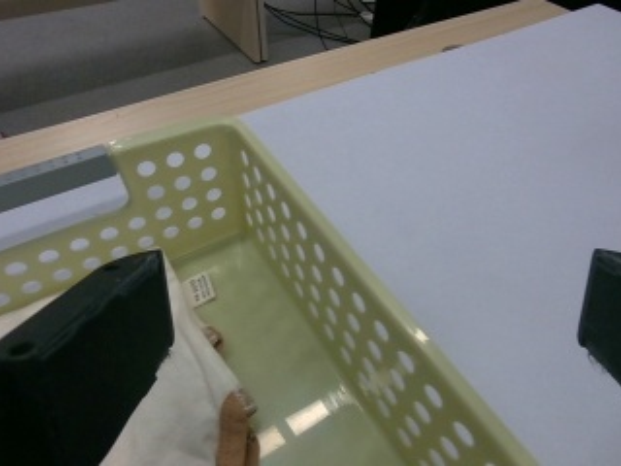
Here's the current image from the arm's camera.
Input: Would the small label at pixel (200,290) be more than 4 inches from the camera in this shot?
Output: yes
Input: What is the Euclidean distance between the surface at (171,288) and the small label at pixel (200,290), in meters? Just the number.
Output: 0.02
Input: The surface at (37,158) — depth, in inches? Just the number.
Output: 14
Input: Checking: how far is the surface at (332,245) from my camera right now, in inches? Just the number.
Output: 7
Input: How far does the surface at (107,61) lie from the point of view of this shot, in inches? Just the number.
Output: 72
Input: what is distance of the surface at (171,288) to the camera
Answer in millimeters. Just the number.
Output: 236
